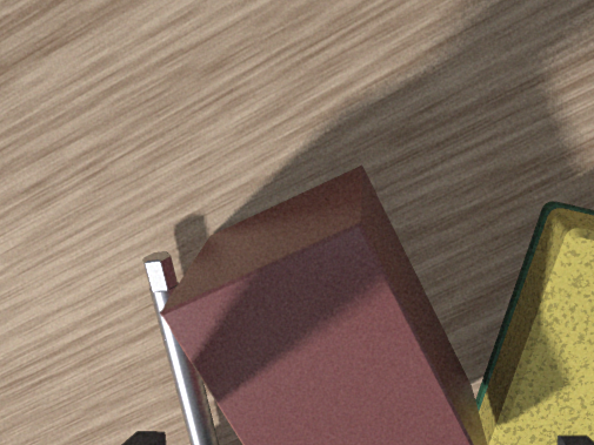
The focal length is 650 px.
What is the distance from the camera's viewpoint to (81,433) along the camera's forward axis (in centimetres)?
23.7

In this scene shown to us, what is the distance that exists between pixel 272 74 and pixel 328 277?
0.230ft

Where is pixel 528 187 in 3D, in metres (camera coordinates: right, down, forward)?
(0.070, -0.011, 0.191)

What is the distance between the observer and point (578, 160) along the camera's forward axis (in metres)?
0.19

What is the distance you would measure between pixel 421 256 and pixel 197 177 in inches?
2.92

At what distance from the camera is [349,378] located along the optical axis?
156mm

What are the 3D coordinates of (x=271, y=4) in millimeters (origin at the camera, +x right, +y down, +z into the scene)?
(-7, -62, 181)

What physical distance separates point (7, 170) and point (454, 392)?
14.9 cm

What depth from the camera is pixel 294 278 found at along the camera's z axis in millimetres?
149

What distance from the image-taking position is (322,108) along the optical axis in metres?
0.19

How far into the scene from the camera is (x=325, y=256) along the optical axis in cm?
14.6

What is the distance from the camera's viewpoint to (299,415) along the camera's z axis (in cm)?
16.1

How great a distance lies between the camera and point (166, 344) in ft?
0.67
